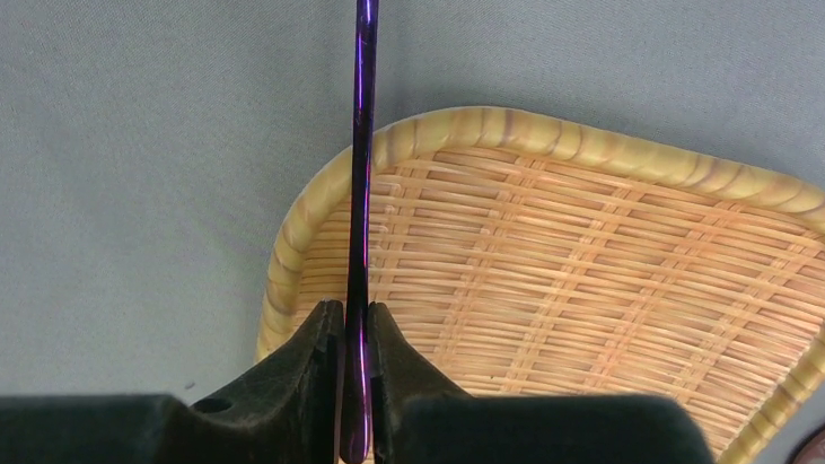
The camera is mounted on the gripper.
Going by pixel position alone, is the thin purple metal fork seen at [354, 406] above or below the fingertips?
below

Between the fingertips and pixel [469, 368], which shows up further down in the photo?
pixel [469, 368]

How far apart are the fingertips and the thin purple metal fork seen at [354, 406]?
1.1 inches

